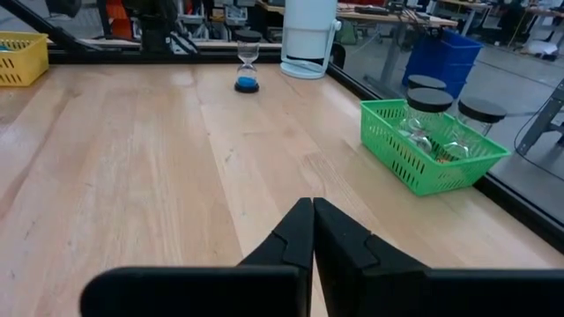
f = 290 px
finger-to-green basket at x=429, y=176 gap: 9.5 inches
